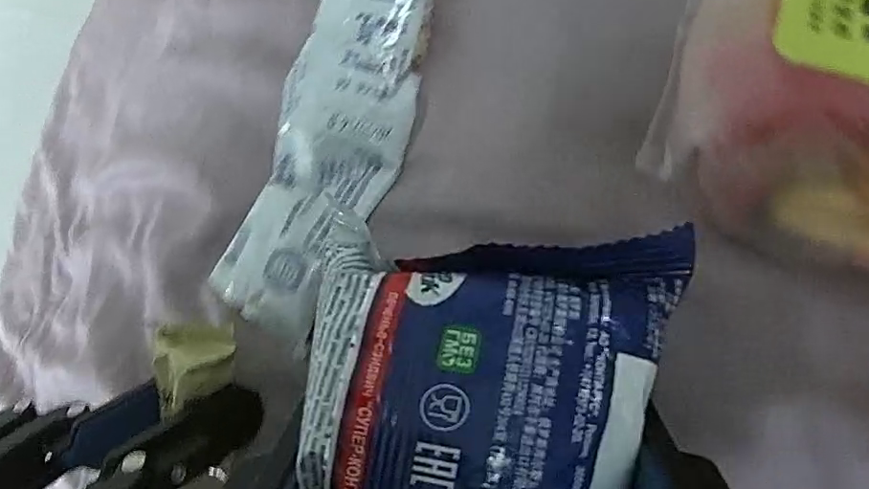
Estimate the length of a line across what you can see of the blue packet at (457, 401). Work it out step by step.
Physical size ≈ 5.6 cm
Opposite edges: (310, 362), (637, 449)
Size in the image = sqrt((637 - 310)^2 + (449 - 362)^2) = 338 px
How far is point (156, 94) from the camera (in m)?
0.254
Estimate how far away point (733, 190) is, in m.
0.104
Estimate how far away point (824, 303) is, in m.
0.105
